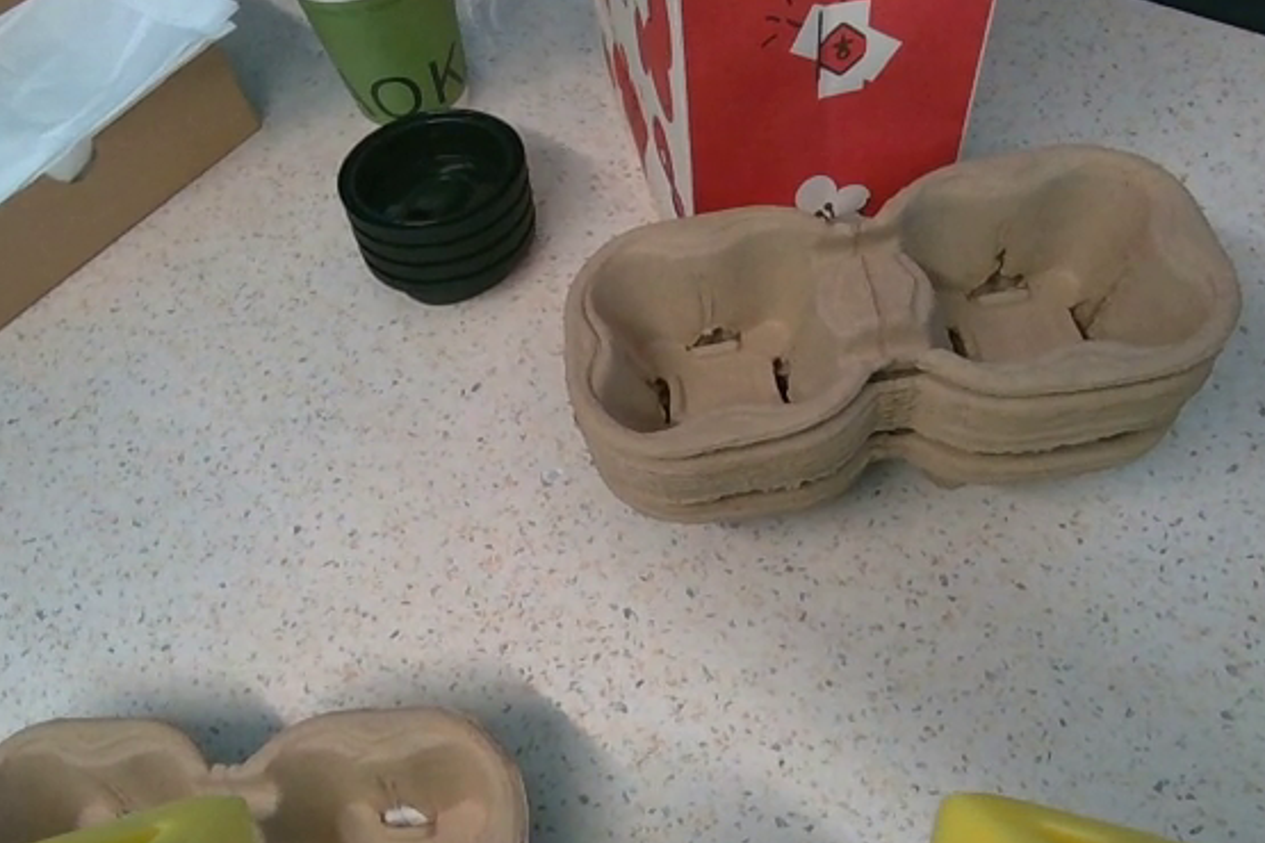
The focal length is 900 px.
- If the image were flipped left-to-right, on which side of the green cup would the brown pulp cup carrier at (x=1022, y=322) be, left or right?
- Left.
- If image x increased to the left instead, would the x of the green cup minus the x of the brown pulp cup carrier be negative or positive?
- Positive.
